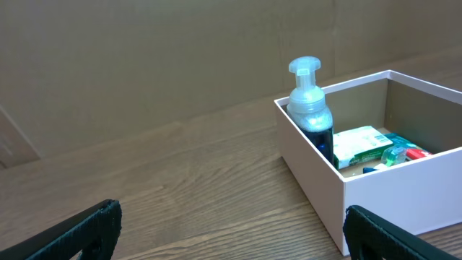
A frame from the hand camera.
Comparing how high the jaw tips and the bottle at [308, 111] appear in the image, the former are lower.
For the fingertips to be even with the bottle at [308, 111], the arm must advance 18.9 centimetres.
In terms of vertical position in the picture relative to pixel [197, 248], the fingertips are further up.
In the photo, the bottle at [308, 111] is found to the right of the gripper.
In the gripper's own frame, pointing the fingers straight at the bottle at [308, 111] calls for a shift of 9.1 centimetres to the right and 2.9 centimetres down.
